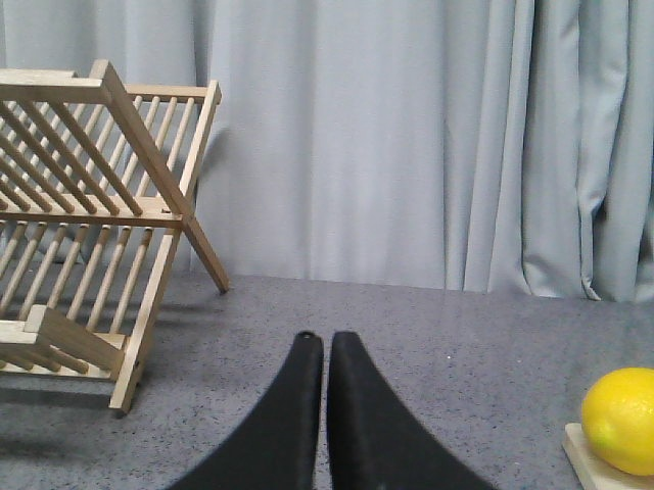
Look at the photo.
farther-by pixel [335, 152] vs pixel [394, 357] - 194 millimeters
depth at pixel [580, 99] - 631 millimeters
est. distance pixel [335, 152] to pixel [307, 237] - 131 millimeters
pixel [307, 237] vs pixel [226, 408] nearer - pixel [226, 408]
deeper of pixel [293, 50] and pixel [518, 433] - pixel [293, 50]
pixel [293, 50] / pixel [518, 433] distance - 519 millimeters
